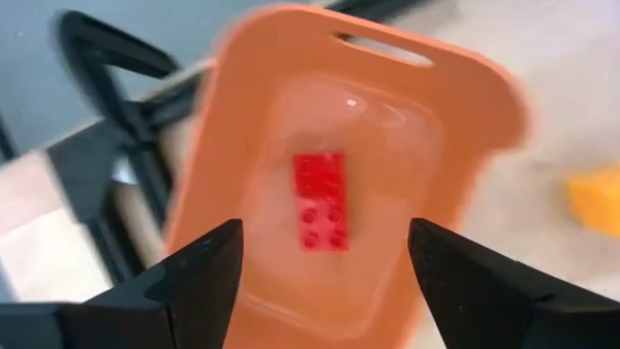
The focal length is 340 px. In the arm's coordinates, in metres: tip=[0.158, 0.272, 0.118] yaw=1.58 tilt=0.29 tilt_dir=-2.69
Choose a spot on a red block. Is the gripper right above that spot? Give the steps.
Red block: at (322, 200)
Spot straight below the gripper: (333, 197)
Offset right in the image ≈ -0.007 m
Offset up in the image ≈ -0.002 m
Image right, in the arm's axes = (cos(yaw), sin(yaw)) = (cos(1.58), sin(1.58)) = (-0.009, 1.000)
Image up, in the arm's axes = (-sin(yaw), cos(yaw)) = (-1.000, -0.009)
Move = offset right × image right + offset up × image up = -0.007 × (-0.009, 1.000) + (-0.002) × (-1.000, -0.009) = (0.002, -0.007) m
Goal = tip + move = (0.158, 0.272) + (0.002, -0.007) = (0.160, 0.265) m
Distance to move = √(0.002² + (-0.007)²) = 0.007 m
Lined up (within 0.02 m)? 0.007 < 0.02, so yes
